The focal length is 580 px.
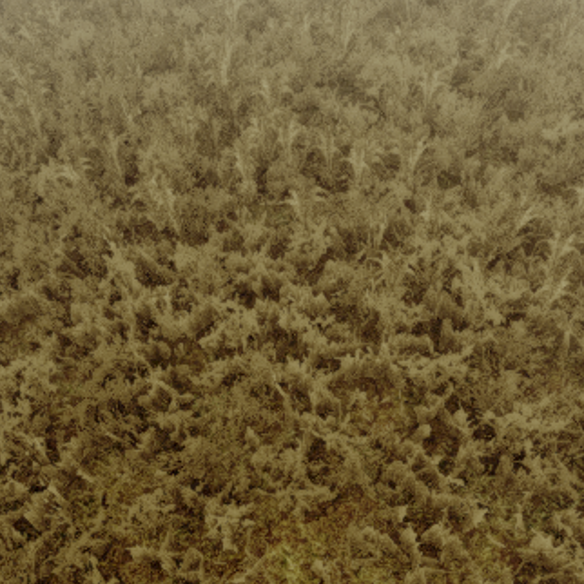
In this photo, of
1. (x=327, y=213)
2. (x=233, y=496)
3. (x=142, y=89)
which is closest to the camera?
(x=233, y=496)

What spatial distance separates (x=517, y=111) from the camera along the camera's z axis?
268 inches

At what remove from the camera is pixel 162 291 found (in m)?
5.31

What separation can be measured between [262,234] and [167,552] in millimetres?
3072

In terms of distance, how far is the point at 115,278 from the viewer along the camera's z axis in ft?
17.5

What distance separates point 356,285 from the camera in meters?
5.14

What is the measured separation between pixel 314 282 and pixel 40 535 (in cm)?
323

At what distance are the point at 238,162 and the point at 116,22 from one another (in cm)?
353

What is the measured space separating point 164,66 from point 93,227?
2.99 meters

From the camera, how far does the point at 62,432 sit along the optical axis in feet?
15.7

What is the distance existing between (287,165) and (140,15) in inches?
159

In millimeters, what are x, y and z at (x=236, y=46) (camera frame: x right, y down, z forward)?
(-726, -3017, 7193)

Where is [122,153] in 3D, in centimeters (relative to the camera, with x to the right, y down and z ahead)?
(-199, -160, 654)

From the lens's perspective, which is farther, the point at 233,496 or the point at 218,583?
the point at 233,496

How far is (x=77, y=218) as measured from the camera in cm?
562

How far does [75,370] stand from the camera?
16.9 feet

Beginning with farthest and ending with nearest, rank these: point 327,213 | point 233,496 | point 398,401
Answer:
point 327,213 → point 398,401 → point 233,496

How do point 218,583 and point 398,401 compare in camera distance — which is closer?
point 218,583

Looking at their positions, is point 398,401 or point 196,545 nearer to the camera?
point 196,545

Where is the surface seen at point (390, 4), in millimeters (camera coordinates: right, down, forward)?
(1208, -3694, 7814)

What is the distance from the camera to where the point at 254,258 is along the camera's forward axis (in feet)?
17.7

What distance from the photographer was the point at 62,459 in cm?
433

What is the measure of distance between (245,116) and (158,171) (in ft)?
4.72
